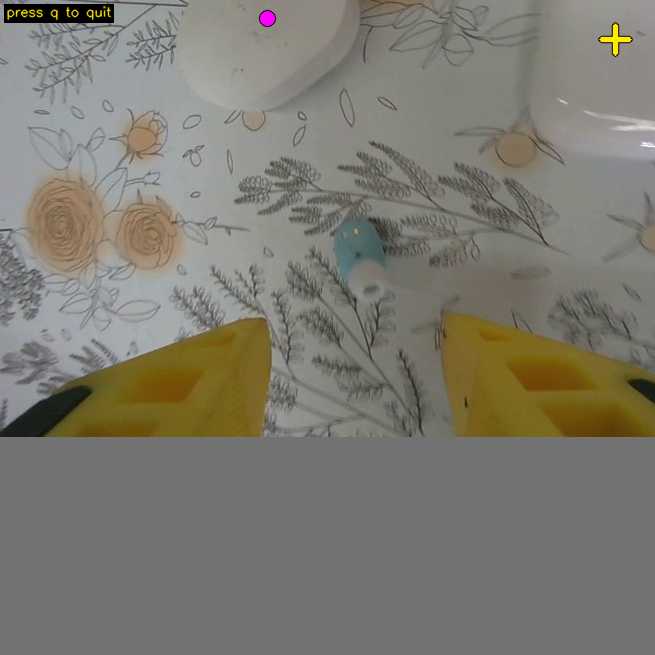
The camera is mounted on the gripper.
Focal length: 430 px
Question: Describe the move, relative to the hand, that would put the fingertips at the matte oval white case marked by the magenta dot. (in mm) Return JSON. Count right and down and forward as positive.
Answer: {"right_mm": -25, "down_mm": -61, "forward_mm": 62}

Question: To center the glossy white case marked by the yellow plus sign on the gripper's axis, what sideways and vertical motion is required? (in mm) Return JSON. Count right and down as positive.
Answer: {"right_mm": 66, "down_mm": -58}

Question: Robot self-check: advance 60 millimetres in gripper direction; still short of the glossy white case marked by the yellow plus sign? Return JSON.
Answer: {"estimate": false}

